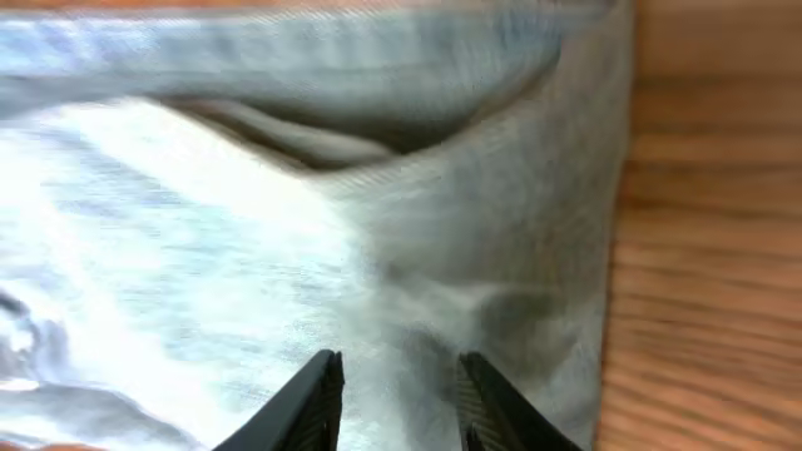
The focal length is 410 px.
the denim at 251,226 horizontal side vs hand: left
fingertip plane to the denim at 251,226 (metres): 0.05
